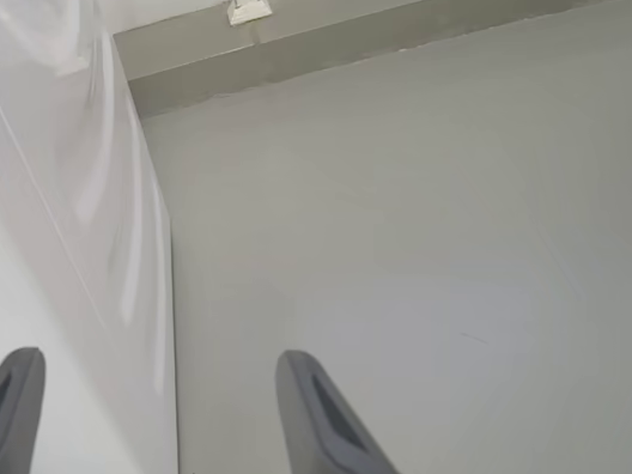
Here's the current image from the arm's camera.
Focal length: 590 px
- Of the spot at <212, 207> and the spot at <316, 274>, which is a longer way from the camera?
- The spot at <212, 207> sits farther back.
- Of the spot at <71, 277> and the spot at <208, 381>, which is a longer way from the camera?
- The spot at <208, 381> sits farther back.
- Of the spot at <81, 256> and the spot at <366, 90>, which is a longer way from the camera?
- The spot at <366, 90> sits farther back.
- In this picture, how far from the camera is the spot at <354, 109>? (Unit: centimetres) Roughly is fine.
- Depth: 98 centimeters.
- Give an estimate of the distance between the spot at <71, 277> and the spot at <316, 274>. (Unit: centimetres) Roughly is fine.
- I get 41 centimeters.
